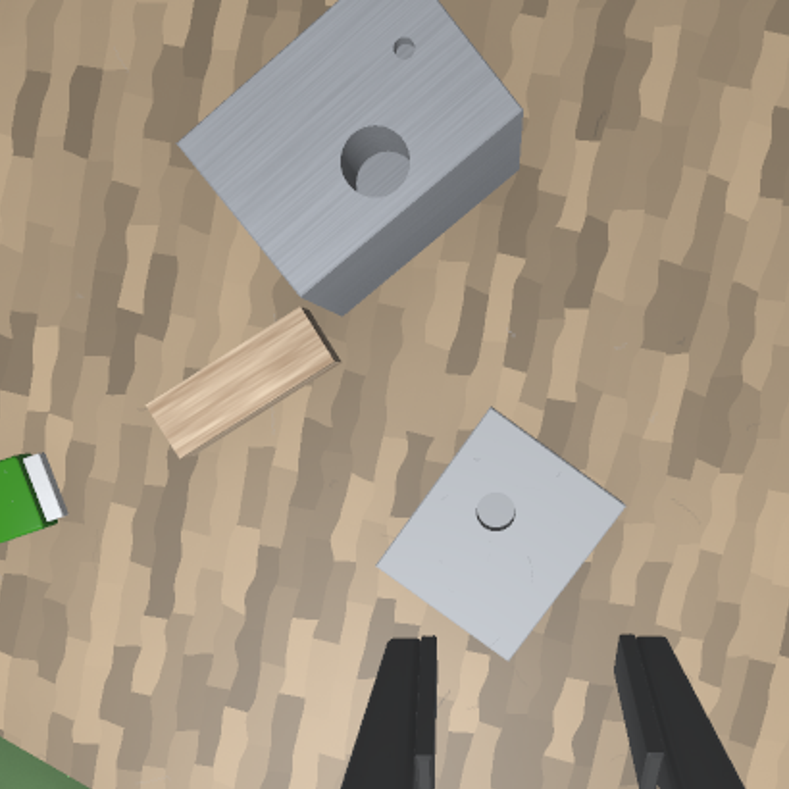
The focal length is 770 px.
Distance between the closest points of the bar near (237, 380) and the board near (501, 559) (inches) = 2.0
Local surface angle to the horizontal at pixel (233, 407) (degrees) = 1
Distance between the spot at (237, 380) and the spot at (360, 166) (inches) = 3.1
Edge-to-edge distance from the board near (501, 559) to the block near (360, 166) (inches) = 2.2
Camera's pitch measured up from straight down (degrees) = 8
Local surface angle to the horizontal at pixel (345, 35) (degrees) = 0
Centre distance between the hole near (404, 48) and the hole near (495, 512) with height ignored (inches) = 5.2
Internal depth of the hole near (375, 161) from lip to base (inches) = 0.9
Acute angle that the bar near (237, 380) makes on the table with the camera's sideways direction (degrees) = 32
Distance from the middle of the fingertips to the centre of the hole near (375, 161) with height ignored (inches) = 4.2
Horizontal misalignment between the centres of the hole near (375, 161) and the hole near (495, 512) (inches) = 4.1
